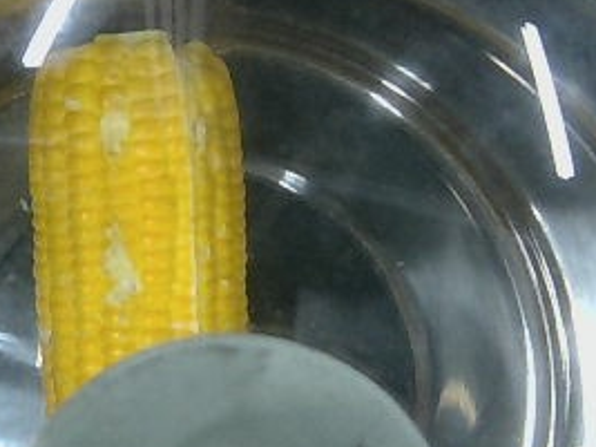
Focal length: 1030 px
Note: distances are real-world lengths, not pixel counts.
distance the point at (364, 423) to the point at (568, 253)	110mm
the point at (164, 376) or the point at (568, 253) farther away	the point at (568, 253)
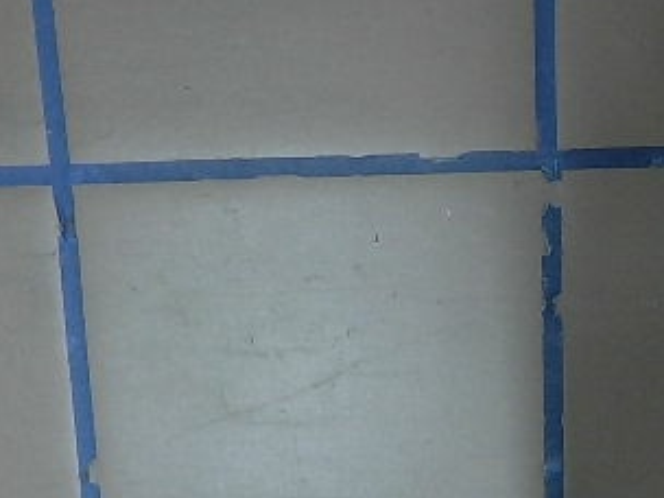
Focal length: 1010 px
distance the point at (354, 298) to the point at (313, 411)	63mm
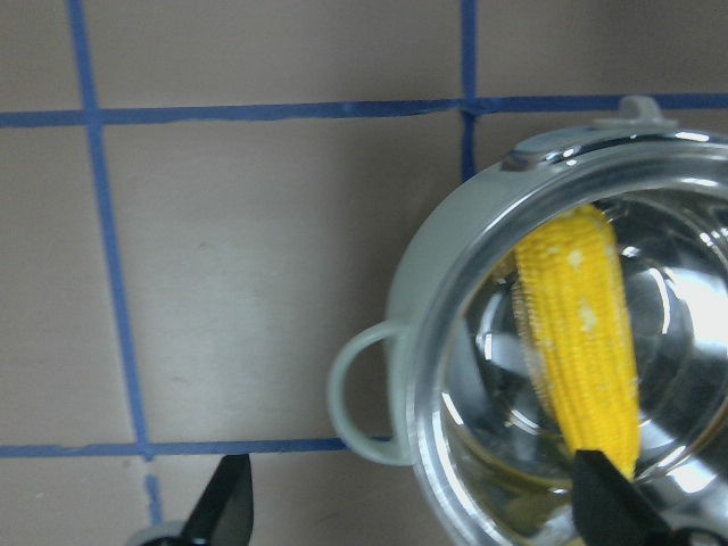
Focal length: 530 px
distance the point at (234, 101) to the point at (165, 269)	126mm
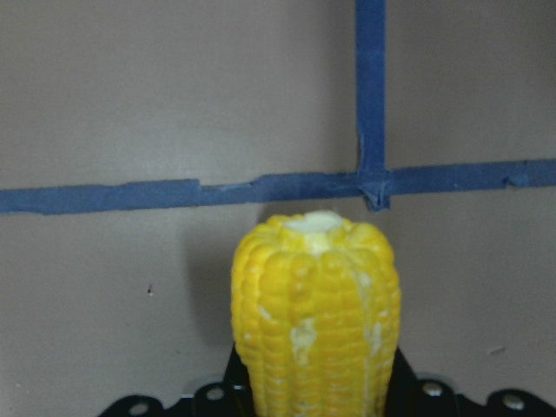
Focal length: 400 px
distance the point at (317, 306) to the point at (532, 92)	114mm
